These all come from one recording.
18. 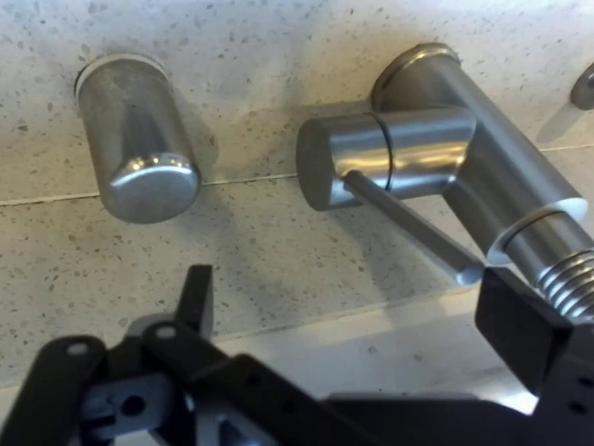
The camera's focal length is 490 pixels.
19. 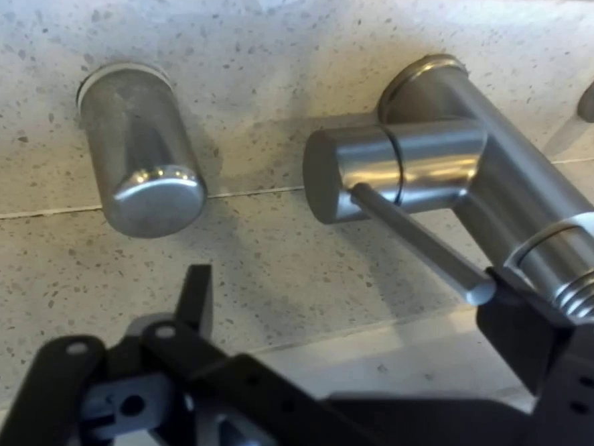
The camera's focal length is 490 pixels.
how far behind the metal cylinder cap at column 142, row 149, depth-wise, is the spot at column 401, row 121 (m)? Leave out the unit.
0.094

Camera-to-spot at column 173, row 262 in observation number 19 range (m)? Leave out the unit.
0.257

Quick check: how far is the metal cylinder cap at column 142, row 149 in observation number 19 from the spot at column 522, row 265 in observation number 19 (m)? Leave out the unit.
0.170

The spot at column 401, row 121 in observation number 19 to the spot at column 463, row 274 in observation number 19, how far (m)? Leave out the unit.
0.138

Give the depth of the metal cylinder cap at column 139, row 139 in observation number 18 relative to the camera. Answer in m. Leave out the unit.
0.191

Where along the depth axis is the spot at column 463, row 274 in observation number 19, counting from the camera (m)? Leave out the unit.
0.162

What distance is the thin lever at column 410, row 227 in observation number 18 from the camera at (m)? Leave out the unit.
0.190

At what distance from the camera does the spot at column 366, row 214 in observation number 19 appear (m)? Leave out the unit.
0.227

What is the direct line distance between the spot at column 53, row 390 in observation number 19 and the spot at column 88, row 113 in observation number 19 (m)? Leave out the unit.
0.146

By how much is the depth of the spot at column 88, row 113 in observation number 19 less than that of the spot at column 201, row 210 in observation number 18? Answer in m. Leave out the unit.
0.082

